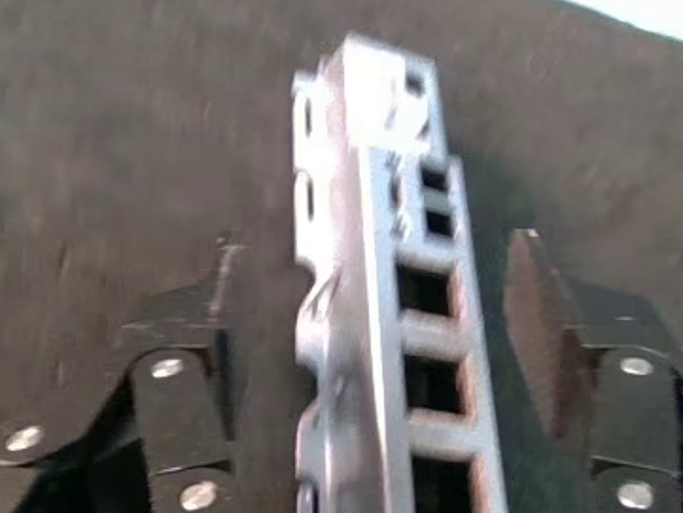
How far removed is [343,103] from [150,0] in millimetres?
55

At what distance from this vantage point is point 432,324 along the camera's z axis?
169mm

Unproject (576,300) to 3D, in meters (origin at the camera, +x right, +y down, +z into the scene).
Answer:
(0.039, 0.007, 0.138)

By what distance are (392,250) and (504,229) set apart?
0.064m

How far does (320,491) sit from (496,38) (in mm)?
162

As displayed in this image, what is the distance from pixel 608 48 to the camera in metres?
0.289

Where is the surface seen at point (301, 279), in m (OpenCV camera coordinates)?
(-0.009, 0.005, 0.187)

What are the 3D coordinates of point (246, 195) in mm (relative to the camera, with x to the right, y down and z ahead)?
(-22, -14, 189)

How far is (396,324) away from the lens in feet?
0.535

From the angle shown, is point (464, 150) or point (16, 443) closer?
point (16, 443)

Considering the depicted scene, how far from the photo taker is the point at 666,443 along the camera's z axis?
0.338 feet

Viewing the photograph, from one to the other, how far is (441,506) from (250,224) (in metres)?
0.074

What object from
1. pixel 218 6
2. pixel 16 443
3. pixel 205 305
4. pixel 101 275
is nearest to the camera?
pixel 16 443

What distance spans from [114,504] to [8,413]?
0.043 meters

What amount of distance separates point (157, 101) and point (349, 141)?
0.148 ft

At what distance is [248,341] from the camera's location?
0.174 metres

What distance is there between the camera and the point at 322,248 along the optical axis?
0.608 feet

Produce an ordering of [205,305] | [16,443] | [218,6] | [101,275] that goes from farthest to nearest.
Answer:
[218,6], [101,275], [205,305], [16,443]

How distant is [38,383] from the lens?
14.9cm

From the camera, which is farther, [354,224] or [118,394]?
[354,224]

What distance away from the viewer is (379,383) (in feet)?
0.503

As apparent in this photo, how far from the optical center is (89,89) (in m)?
0.182
